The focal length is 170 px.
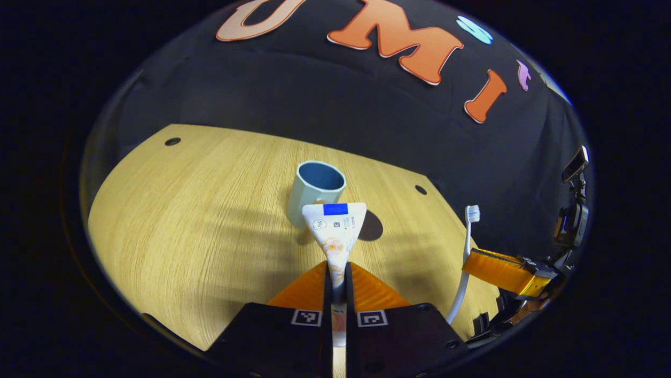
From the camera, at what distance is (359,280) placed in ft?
0.35

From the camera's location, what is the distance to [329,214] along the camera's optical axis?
14.3cm

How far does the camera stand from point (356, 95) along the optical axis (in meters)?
0.42

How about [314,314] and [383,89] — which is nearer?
[314,314]

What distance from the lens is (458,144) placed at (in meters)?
0.54

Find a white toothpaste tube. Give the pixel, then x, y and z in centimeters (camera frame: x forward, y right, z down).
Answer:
(335, 232), at (13.3, 0.0, 4.0)

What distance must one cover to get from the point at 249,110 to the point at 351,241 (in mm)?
513

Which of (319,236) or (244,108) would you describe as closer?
(319,236)

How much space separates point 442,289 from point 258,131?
717mm

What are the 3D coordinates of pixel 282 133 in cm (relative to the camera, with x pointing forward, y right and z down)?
(50.4, -16.8, -20.1)

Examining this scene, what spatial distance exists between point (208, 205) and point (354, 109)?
18.27 inches

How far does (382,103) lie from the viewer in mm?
437

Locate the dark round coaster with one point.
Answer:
(373,227)

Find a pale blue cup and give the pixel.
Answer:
[313, 192]

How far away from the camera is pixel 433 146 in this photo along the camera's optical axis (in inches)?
21.94

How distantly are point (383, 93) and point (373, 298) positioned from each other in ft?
1.71

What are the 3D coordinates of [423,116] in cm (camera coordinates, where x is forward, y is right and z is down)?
(46.3, 29.1, -27.2)

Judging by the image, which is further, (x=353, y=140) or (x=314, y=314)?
(x=353, y=140)

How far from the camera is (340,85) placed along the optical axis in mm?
391

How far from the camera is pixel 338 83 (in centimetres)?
38.4

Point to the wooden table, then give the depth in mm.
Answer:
[195, 222], 213 mm
